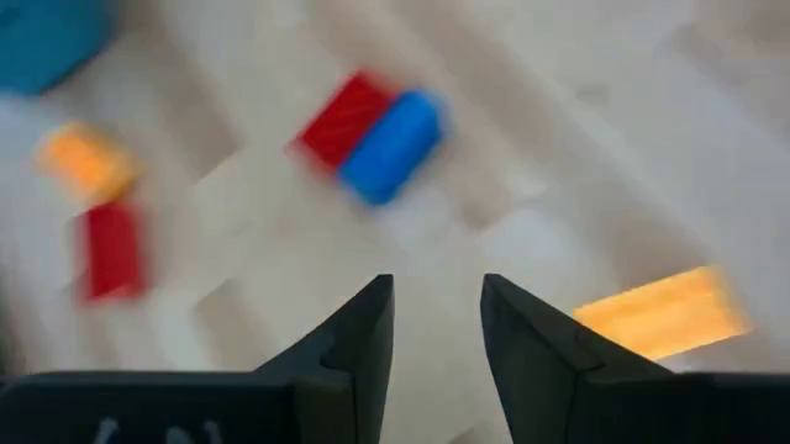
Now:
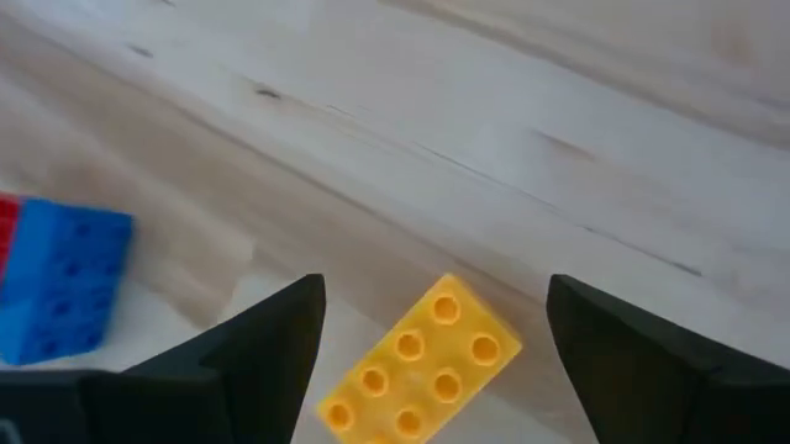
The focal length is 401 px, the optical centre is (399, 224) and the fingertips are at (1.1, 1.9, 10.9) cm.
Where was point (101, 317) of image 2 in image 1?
[394, 187]
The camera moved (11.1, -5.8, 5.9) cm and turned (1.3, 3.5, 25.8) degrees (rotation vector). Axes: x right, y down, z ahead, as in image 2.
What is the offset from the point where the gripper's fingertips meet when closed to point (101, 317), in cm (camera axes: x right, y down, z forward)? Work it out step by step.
In image 1: (394, 187)
Lens distortion: small
With the camera's turn undone = (394, 187) rotated by (-1.3, -3.5, -25.8) degrees = (357, 207)
Shift in x = 357 - 101 = 256 px
Pixels from centre = 357 - 399 = -42 px
Depth = (focal length × move right - pixels from centre × move ahead) / shift = (401 × 11.1 - (-42) × 5.9) / 256 = (4451.1 - (-247.8)) / 256 = 4698.9 / 256 = 18.4 cm
Right of the camera ≈ -13.9 cm
Down from the camera ≈ 4.4 cm
From the fingertips = (right, down, depth) - fingertips = (-13.9, 4.4, 18.4) - (1.1, 1.9, 10.9) = (-15.0, 2.5, 7.5) cm
Would closing now pinch that exact spot? no
